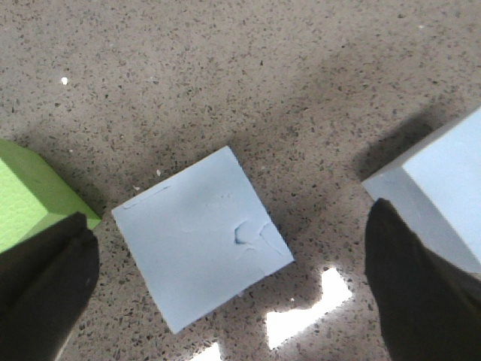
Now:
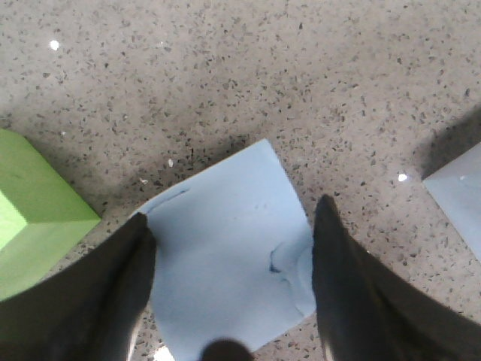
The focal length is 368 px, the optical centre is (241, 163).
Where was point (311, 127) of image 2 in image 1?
[272, 141]
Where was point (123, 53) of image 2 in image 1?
[120, 86]
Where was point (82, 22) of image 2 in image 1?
[86, 62]
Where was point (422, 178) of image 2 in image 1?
[360, 180]
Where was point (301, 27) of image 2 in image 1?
[261, 64]
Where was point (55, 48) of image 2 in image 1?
[65, 83]
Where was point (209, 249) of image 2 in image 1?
[186, 228]
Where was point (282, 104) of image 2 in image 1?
[248, 124]
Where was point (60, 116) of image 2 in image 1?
[68, 137]
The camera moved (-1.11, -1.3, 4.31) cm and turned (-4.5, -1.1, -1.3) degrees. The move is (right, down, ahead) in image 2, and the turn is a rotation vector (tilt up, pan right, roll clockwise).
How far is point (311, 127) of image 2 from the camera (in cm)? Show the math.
In image 1: (272, 141)
Lens distortion: small
Corrected for the turn = (272, 141) rotated by (4.5, 1.1, 1.3) degrees = (280, 113)
Parallax in x = 280 - 311 = -31 px
Pixels from centre = 280 - 241 = 39 px
Depth = (focal length · move right - pixels from centre · move ahead) / parallax = (368 · (-1.11) - 39 · 4.31) / (-31) = (-408.48 - 168.09) / (-31) = -576.57 / (-31) = 18.6 cm
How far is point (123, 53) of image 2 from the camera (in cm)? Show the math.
In image 1: (120, 86)
Lens distortion: small
Corrected for the turn = (120, 86) rotated by (4.5, 1.1, 1.3) degrees = (128, 53)
Parallax in x = 128 - 123 = 5 px, too small to triangulate
Depth by eye ≈ 19.1 cm
